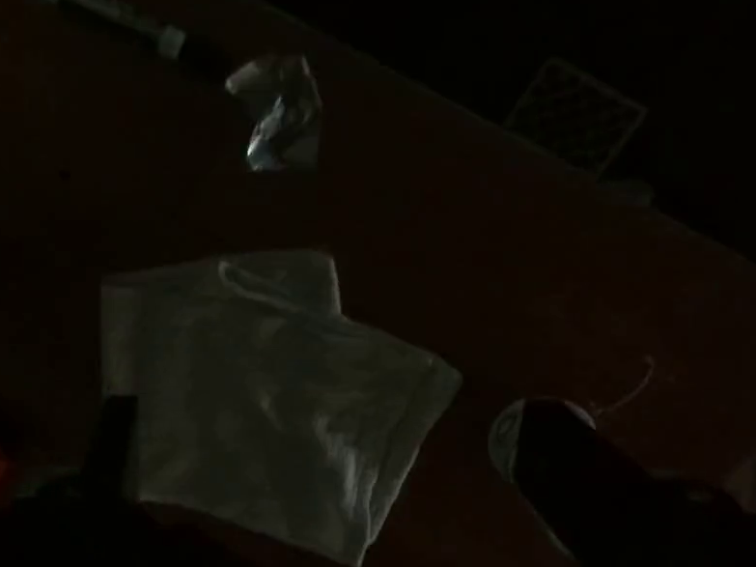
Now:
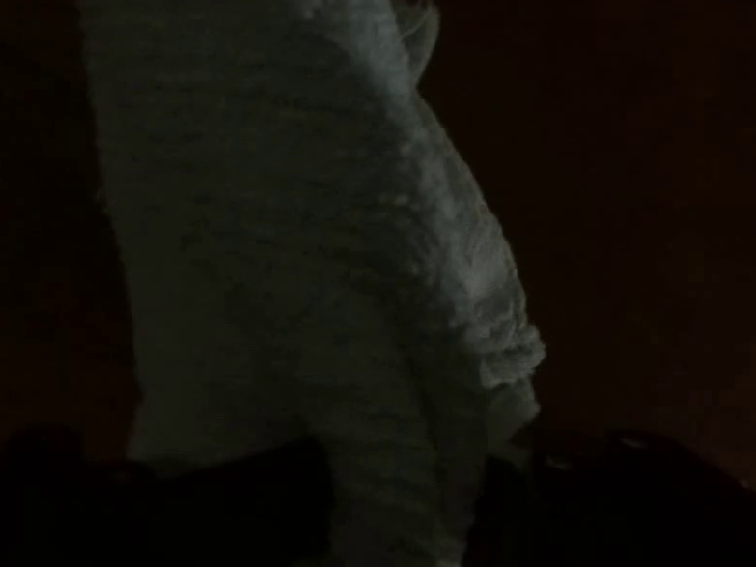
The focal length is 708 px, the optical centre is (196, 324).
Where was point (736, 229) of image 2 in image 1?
[568, 277]
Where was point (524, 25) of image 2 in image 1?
[450, 206]
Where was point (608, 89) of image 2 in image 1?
[493, 226]
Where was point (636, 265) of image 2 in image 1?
[522, 296]
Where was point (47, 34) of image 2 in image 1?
[253, 230]
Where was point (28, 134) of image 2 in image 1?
[247, 267]
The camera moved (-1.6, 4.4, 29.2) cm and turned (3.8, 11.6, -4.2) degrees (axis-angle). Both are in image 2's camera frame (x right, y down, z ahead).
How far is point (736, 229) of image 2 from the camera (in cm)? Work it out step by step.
Match in image 1: (568, 277)
Lens distortion: small
Corrected for the turn = (568, 277) rotated by (-3.8, -11.6, 4.2) degrees = (401, 346)
Disparity in x = 401 − 736 = -335 px
Pixels from centre = 401 − 196 = 205 px
Depth = (focal length × move right − pixels from centre × move ahead) ÷ disparity = (708 × (-1.6) − 205 × 29.2) ÷ (-335) = (-1132.8 − 5986) ÷ (-335) = -7118.8 ÷ (-335) = 21.3 cm
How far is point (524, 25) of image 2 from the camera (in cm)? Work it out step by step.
Match in image 1: (450, 206)
Lens distortion: small
Corrected for the turn = (450, 206) rotated by (-3.8, -11.6, 4.2) degrees = (302, 271)
Disparity in y = 271 − 25 = 246 px
Pixels from centre = 271 − 324 = -53 px
Depth = (focal length × move down − pixels from centre × move ahead) ÷ disparity = (708 × 4.4 − (-53) × 29.2) ÷ 246 = (3115.2 − (-1547.6)) ÷ 246 = 4662.8 ÷ 246 = 19.0 cm
